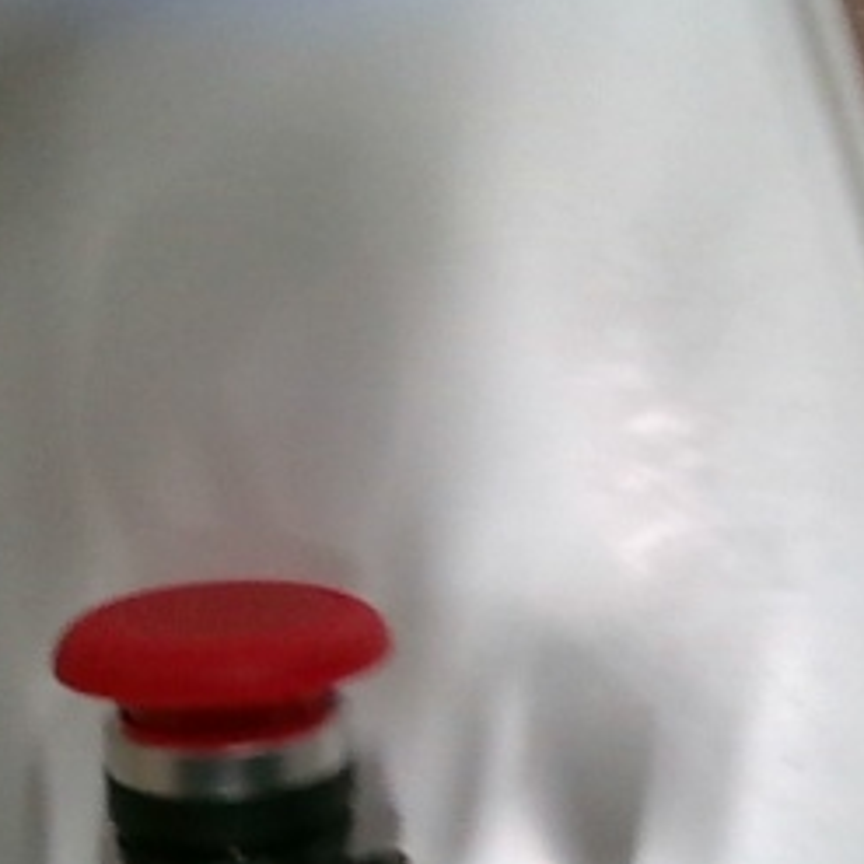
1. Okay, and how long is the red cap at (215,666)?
about 3.9 centimetres
